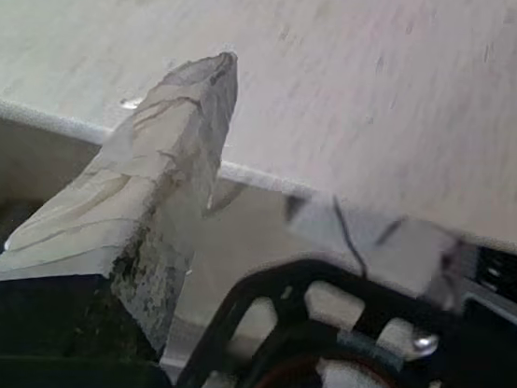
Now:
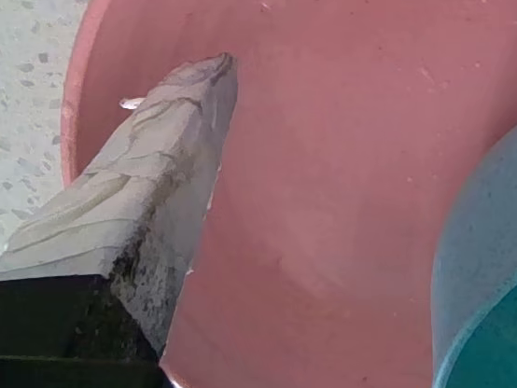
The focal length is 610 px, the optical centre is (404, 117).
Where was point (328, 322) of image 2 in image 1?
out of view
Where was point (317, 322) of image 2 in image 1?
out of view
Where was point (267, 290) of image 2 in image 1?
out of view
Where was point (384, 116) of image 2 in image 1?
out of view
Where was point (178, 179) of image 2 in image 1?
on the gripper
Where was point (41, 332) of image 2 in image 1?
on the gripper
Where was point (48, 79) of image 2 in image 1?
out of view
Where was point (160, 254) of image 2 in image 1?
on the gripper
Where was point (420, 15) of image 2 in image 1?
out of view
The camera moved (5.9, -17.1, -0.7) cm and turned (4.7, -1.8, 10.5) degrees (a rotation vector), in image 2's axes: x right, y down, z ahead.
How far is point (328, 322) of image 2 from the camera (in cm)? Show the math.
Same point in image 1: out of view, so can't triangulate
Depth ≈ 17.5 cm
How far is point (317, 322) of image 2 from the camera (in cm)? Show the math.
Same point in image 1: out of view, so can't triangulate
Depth ≈ 17.4 cm
